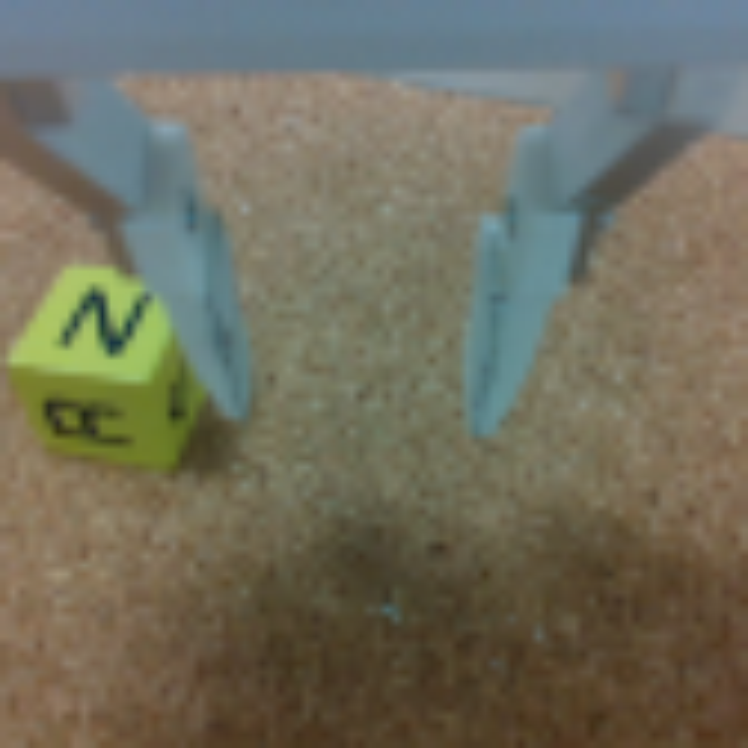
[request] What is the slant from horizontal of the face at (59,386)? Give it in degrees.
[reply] about 88°
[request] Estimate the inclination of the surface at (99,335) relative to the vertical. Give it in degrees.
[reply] about 86°
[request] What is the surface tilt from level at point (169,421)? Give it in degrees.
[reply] about 89°
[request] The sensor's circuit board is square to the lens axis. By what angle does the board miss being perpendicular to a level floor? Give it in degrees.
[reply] about 48°
